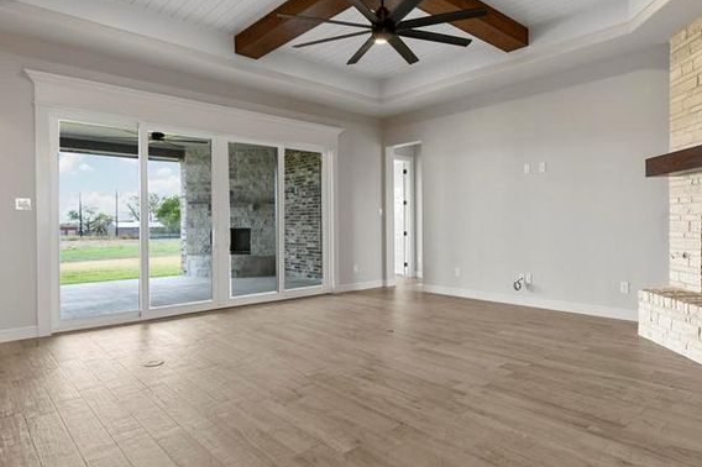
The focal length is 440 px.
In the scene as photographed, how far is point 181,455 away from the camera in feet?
7.35

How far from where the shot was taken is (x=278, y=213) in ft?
21.4

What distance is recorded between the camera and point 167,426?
255cm

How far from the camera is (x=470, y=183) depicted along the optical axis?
628cm

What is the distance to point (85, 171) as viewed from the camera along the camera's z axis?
5.16 m

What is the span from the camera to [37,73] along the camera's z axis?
4.70 meters

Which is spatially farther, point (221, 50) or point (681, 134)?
point (221, 50)

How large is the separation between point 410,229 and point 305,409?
6934 mm

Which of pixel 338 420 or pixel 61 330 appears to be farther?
pixel 61 330

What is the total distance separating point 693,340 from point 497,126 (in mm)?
3645

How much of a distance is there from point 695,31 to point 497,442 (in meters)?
4.09

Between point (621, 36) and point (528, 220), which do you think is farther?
point (528, 220)

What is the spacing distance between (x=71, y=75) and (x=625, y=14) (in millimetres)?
5701

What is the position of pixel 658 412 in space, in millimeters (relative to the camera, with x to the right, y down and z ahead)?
(1784, 1032, 2347)

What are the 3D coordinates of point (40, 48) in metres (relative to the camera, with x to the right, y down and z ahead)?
(-3.09, -1.87, 4.76)

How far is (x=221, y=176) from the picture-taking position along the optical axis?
5941 millimetres

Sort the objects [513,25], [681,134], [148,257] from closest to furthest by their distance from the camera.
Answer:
[681,134] < [513,25] < [148,257]

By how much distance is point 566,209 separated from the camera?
5101 mm

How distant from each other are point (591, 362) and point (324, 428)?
217 cm

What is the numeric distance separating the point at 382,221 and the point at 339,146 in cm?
154

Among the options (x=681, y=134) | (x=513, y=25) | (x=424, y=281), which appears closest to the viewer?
(x=681, y=134)

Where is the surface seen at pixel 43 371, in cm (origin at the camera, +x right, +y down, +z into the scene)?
(-233, 106, 368)

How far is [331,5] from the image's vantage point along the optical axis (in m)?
3.97
